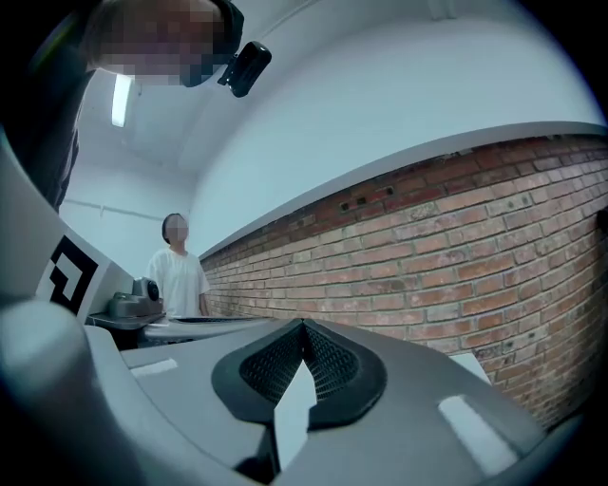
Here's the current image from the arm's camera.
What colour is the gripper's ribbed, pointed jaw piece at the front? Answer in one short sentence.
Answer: The ribbed jaw piece is black.
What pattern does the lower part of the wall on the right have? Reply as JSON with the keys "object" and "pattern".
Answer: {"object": "lower part of the wall", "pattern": "brick"}
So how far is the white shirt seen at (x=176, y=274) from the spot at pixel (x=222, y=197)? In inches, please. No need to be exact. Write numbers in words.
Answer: Twenty-seven inches.
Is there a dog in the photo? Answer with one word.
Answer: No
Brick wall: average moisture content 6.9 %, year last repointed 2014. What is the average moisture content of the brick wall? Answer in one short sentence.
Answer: The brick wall's average moisture content is 6.9 %.
